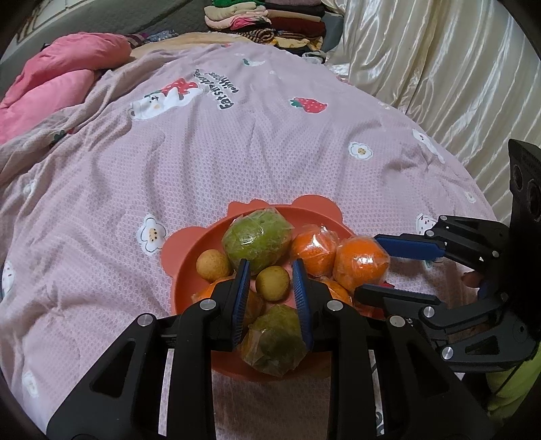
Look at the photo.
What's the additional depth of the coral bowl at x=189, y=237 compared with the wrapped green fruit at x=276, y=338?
5.6cm
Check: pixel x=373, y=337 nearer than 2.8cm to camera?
no
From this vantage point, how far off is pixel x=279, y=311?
11.9cm
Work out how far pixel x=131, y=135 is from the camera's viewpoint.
22.4cm
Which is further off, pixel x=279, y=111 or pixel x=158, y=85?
pixel x=158, y=85
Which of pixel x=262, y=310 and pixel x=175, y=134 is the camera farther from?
pixel x=175, y=134
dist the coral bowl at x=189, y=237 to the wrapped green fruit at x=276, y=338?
10.1cm
